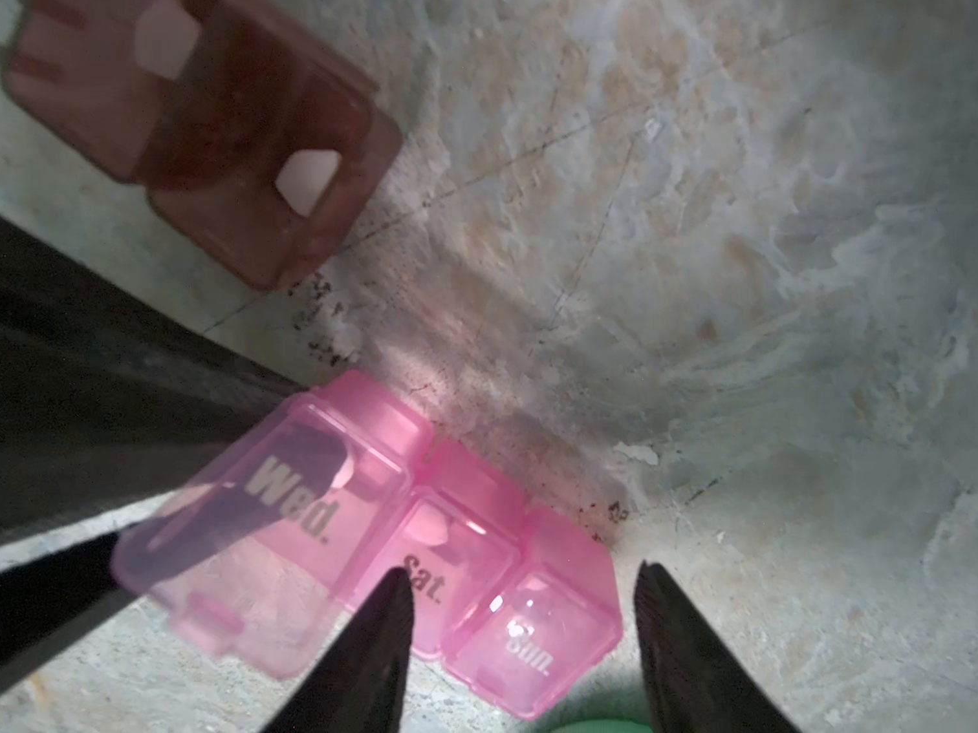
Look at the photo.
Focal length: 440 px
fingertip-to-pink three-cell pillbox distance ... 4 centimetres
